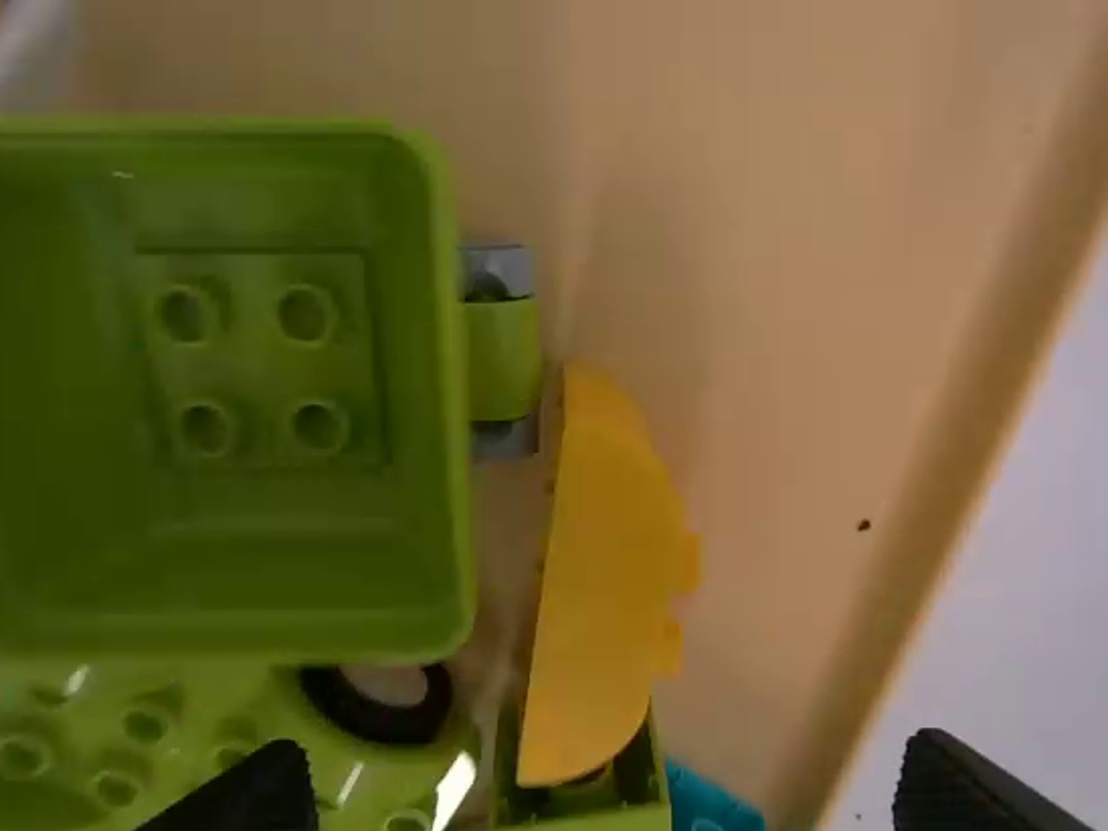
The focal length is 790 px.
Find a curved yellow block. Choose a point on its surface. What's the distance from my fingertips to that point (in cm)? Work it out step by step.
Where the fingertips would meet: pixel (607, 779), depth ≈ 9.5 cm
Curved yellow block: pixel (619, 555), depth ≈ 11.8 cm
Forward = object depth − fingertip depth = 11.8 − 9.5 = 2.3 cm
Right of the fingertips ≈ 0.2 cm
Down from the fingertips ≈ -2.5 cm
Straight-line distance = √(forward² + right² + down²) = √(2.3² + 0.2² + (-2.5)²) = 3.4 cm
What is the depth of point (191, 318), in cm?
11.0
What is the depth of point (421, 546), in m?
0.12
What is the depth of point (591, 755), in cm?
13.1
